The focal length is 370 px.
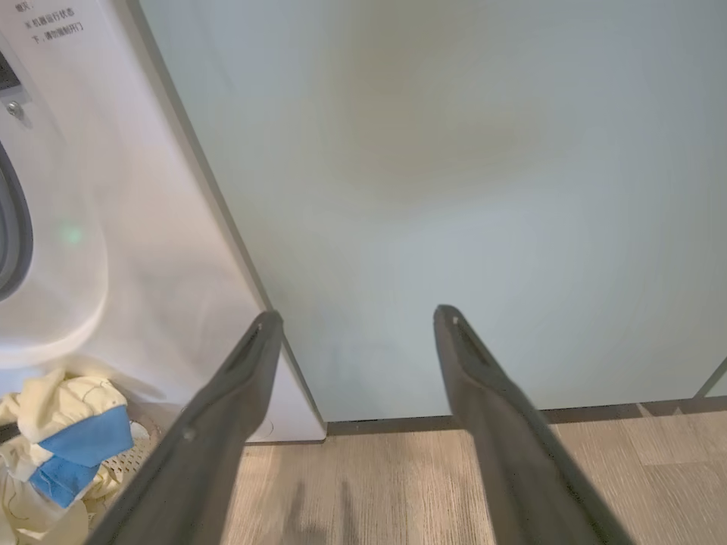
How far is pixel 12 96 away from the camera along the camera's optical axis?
0.677ft

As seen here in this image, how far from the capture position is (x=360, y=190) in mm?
231

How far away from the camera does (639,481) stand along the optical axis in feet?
1.391

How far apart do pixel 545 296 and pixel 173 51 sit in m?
0.295

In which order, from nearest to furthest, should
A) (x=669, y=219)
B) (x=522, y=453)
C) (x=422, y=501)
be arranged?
(x=522, y=453) < (x=669, y=219) < (x=422, y=501)

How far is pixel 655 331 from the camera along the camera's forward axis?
323 millimetres

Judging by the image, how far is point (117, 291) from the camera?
0.293 metres

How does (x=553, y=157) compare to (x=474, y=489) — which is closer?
(x=553, y=157)

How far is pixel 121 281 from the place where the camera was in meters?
0.286

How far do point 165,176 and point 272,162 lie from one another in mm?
68

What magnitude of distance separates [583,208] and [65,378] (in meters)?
0.507

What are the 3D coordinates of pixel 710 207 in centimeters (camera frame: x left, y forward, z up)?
(-23.1, 23.9, 4.4)

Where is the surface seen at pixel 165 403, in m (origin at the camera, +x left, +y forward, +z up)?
(0.227, 0.417, -0.150)

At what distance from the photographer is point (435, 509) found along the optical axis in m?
0.430

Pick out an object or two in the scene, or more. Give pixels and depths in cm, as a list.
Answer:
- white washing machine [126, 226]: 25.0 cm
- pale green cabinet [481, 189]: 23.0 cm

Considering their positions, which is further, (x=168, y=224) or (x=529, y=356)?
(x=529, y=356)

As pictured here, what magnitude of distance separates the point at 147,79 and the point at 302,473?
18.34 inches

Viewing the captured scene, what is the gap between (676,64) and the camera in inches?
7.20
